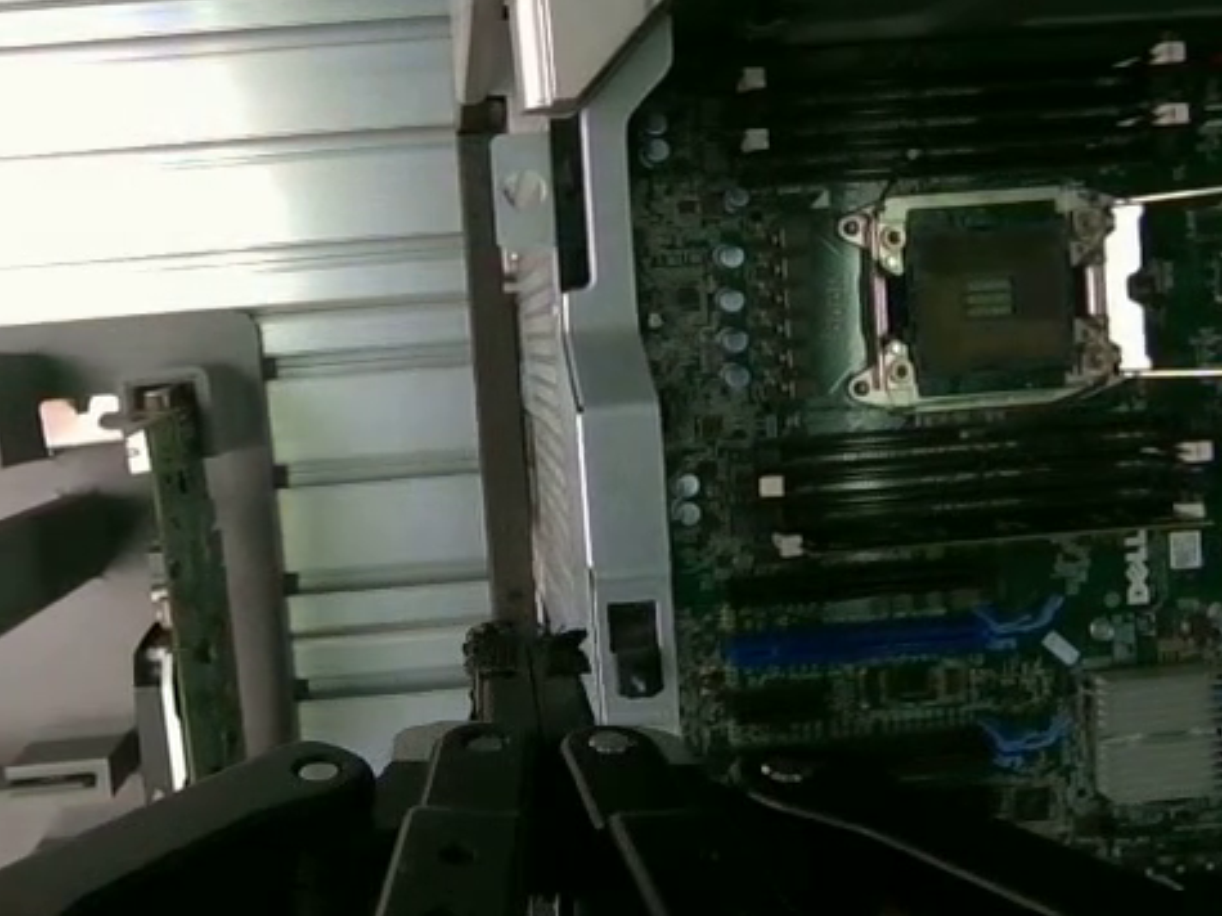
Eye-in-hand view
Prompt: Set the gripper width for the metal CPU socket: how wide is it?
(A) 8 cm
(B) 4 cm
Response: A

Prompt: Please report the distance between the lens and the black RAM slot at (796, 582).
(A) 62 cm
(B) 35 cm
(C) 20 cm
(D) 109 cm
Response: B

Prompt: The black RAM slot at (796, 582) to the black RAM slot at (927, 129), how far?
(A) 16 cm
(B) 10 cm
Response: A

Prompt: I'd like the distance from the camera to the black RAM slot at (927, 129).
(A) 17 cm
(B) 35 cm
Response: B

